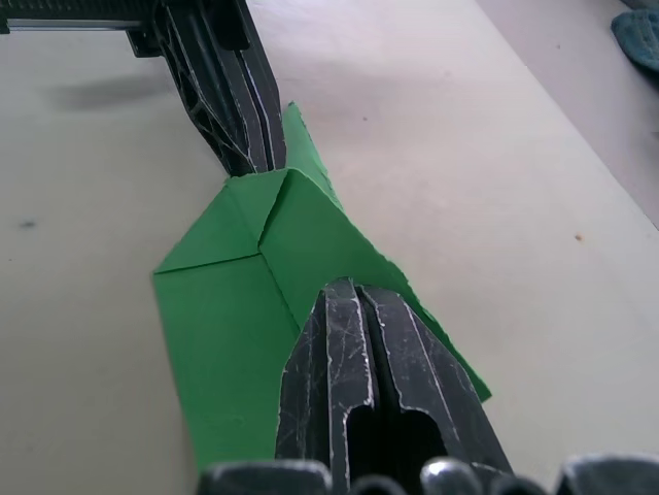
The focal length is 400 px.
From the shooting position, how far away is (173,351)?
116mm

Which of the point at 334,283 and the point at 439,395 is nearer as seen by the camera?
the point at 439,395

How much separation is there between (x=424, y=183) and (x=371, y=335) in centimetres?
13.8

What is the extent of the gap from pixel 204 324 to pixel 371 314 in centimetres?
6.7

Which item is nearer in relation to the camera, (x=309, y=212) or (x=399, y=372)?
(x=399, y=372)

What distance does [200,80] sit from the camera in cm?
12.6

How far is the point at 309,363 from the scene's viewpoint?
0.212ft

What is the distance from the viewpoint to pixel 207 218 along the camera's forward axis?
0.144 m

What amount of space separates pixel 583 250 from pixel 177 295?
20.1 centimetres

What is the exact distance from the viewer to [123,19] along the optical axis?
13.0 cm

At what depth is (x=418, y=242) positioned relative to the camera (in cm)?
17.3

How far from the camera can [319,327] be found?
7.1cm

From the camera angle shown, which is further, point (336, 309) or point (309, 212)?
point (309, 212)

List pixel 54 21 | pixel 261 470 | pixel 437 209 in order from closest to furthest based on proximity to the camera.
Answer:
pixel 261 470 < pixel 54 21 < pixel 437 209

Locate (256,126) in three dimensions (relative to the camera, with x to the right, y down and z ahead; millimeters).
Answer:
(-24, -38, 130)

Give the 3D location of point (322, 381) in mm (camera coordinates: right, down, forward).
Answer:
(-1, 20, 60)

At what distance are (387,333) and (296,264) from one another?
0.058m

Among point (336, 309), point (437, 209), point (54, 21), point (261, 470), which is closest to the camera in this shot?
point (261, 470)

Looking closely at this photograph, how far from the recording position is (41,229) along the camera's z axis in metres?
0.128

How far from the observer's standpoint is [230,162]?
0.440 ft

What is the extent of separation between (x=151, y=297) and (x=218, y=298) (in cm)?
2.1

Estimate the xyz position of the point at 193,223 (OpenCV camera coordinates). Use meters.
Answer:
(-0.049, -0.008, 0.145)

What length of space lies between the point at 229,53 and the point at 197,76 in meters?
0.013
